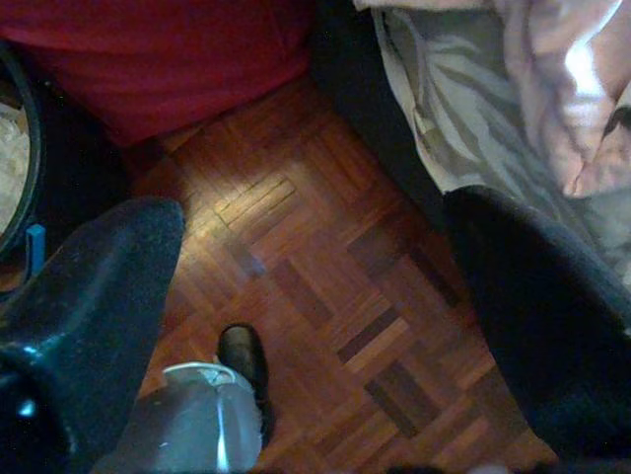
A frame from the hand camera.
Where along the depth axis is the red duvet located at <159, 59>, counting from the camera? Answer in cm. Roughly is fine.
45 centimetres

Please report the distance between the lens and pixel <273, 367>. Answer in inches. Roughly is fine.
25 inches

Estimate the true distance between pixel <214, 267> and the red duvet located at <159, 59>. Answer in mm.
312 millimetres

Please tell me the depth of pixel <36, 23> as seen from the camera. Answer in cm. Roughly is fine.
36 centimetres

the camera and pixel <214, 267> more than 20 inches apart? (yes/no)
yes

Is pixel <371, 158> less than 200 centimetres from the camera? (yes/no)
yes

